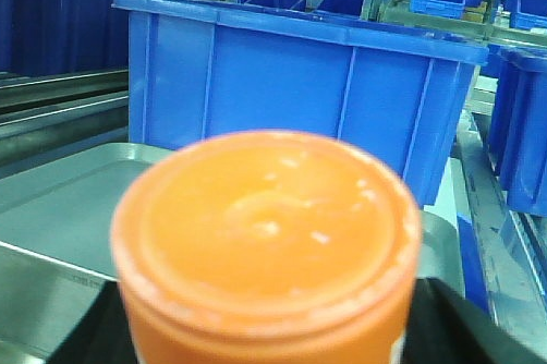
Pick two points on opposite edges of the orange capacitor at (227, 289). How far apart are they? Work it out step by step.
Real size ≈ 4.2 cm
Opposite edges: (120, 289), (413, 289)
Size in pixels = 413 − 120 = 293 px
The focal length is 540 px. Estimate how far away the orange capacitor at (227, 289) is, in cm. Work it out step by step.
Depth = focal length × real size ÷ size in pixels = 540 × 4.2 ÷ 293 = 7.7 cm
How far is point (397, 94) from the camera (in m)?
0.486
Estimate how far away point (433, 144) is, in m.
0.491
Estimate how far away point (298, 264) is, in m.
0.075
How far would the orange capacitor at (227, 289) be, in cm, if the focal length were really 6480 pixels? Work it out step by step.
Depth = focal length × real size ÷ size in pixels = 6480 × 4.2 ÷ 293 = 92.9 cm
